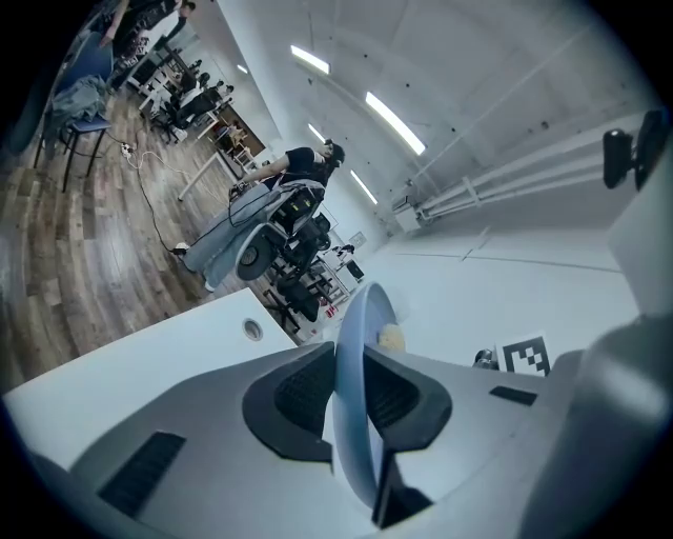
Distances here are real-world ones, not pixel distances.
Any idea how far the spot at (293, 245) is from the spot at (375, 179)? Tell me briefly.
It's about 12.6ft.
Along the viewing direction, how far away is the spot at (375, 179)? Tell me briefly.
That's 15.0ft.
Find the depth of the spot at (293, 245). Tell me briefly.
Maybe 7.3ft.
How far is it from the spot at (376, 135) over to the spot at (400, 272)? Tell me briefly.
About 10.6ft apart.
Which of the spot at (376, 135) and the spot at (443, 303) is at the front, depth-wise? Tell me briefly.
The spot at (443, 303) is nearer.
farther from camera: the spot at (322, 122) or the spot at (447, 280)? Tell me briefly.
That would be the spot at (322, 122).
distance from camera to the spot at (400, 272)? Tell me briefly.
The depth is 8.1ft.
